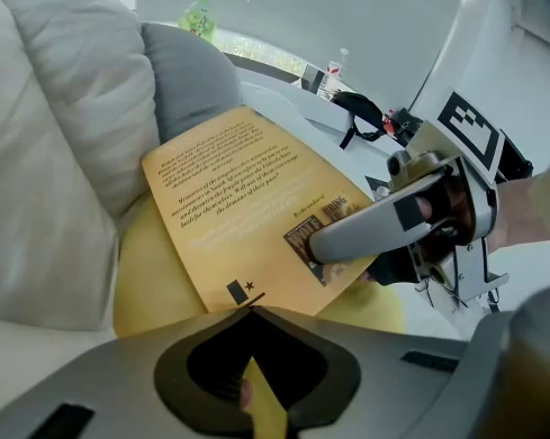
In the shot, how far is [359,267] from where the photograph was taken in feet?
0.38

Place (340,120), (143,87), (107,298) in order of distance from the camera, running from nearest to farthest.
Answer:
1. (107,298)
2. (143,87)
3. (340,120)

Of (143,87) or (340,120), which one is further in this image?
(340,120)

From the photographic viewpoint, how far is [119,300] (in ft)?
0.32

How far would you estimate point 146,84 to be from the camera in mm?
148

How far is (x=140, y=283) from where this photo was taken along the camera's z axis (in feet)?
0.36

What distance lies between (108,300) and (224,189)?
0.14 m

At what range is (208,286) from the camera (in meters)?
0.11

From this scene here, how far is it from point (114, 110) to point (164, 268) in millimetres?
176

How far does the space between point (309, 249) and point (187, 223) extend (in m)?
0.10

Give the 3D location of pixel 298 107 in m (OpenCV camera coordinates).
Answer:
(0.095, -0.405, 0.561)

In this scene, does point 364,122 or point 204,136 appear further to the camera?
point 364,122

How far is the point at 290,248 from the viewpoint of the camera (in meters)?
0.12

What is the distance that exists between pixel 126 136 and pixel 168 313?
0.19 m

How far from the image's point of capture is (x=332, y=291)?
0.348 ft

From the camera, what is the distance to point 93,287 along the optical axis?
0.08 metres

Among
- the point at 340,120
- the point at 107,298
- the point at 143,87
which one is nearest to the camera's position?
the point at 107,298

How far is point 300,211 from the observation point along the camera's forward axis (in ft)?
0.42

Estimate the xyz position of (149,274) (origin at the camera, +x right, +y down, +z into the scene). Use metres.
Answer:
(-0.105, 0.047, 0.115)

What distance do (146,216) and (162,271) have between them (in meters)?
0.07

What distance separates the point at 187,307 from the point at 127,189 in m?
0.15

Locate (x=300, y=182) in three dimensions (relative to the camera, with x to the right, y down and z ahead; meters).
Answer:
(0.022, -0.031, 0.140)

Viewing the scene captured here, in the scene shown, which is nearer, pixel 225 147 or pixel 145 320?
pixel 145 320
